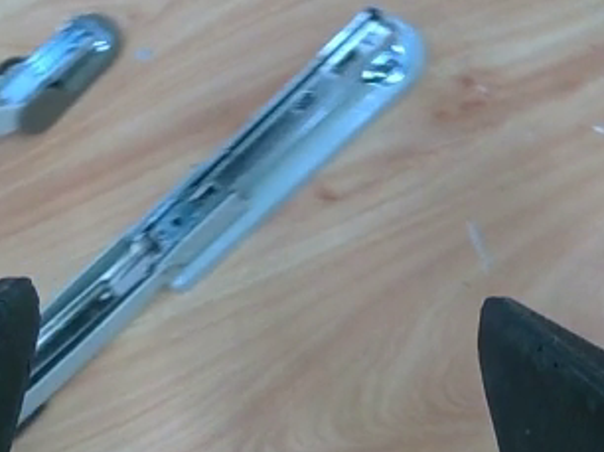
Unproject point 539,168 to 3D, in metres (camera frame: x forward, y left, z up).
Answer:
(0.325, -0.098, 0.024)

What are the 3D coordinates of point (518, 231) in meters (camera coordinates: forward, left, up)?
(0.320, -0.088, -0.002)

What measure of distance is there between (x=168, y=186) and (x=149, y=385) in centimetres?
8.7

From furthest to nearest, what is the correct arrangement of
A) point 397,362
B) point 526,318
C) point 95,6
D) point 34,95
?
point 95,6, point 34,95, point 397,362, point 526,318

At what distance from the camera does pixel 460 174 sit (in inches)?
12.92

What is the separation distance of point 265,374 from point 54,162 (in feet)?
0.453

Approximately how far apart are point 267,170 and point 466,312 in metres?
0.099

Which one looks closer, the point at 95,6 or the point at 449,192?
the point at 449,192

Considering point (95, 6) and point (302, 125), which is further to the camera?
point (95, 6)

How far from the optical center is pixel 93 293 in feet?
1.036

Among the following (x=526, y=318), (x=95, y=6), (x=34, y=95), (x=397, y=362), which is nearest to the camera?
(x=526, y=318)

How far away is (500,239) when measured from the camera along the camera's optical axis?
0.320m

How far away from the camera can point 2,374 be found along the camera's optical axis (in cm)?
13.0

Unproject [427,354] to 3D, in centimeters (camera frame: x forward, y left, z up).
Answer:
(31.3, -5.0, -5.1)

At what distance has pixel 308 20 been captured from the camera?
35.3cm

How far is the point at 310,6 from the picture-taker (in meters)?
0.354

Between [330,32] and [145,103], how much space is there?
3.58 inches

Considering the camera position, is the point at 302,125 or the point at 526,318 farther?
the point at 302,125

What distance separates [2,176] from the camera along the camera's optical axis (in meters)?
0.353

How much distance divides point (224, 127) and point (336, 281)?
86mm

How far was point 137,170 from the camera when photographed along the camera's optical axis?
0.345 meters

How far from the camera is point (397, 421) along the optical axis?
308 mm

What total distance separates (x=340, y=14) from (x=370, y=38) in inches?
1.55
